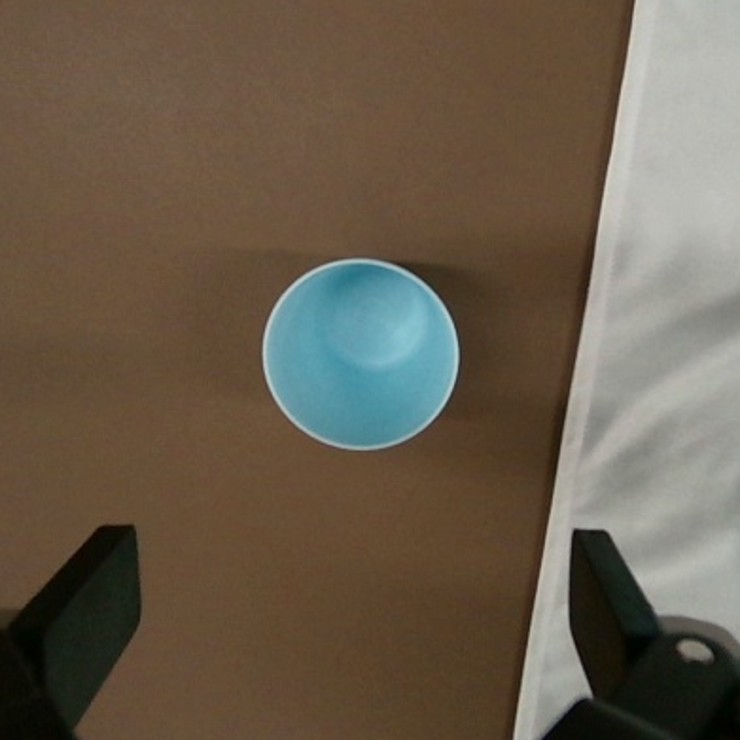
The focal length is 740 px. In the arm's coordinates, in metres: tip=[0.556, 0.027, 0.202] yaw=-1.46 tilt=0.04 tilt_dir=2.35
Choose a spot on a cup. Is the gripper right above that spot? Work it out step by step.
Cup: pixel (362, 351)
Spot straight below the gripper: (392, 377)
Gap right in the picture ~ -0.015 m
Gap up in the picture ~ 0.010 m
Picture right, in the arm's axes = (cos(yaw), sin(yaw)) = (cos(-1.46), sin(-1.46)) = (0.111, -0.994)
Picture up, in the arm's axes = (-sin(yaw), cos(yaw)) = (0.994, 0.111)
Move = gap right * picture right + gap up * picture up = -0.015 * (0.111, -0.994) + 0.010 * (0.994, 0.111) = (0.008, 0.016) m
Goal = tip + move = (0.556, 0.027) + (0.008, 0.016) = (0.564, 0.043) m
Length of the move = sqrt(0.008**2 + 0.016**2) = 0.018 m
Lined up (within 0.02 m)? 0.018 < 0.02, so yes
